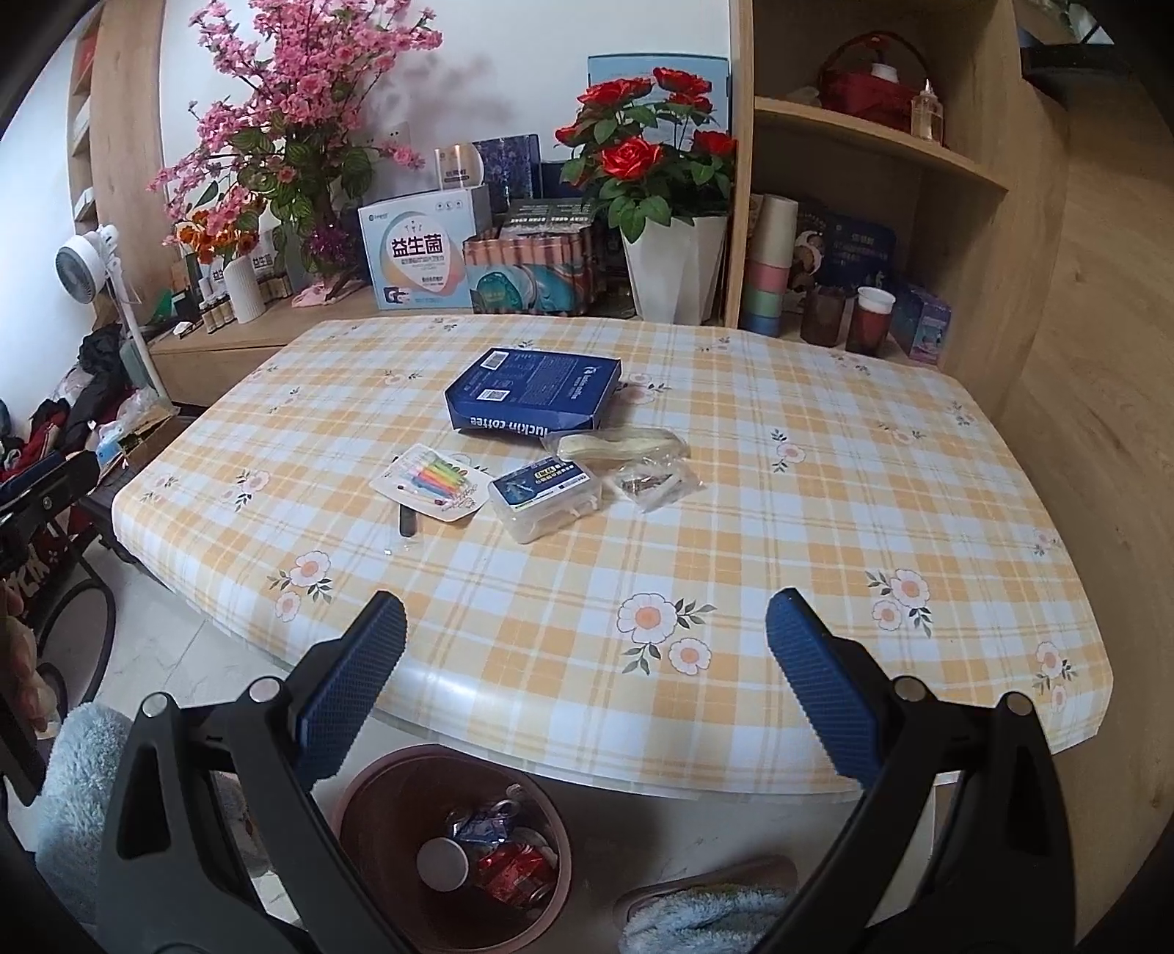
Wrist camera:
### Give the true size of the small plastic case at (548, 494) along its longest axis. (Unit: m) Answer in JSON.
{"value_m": 0.079}

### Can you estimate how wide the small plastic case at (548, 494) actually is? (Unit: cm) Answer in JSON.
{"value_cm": 5.5}

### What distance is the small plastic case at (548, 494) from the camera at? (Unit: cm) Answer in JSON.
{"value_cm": 33.8}

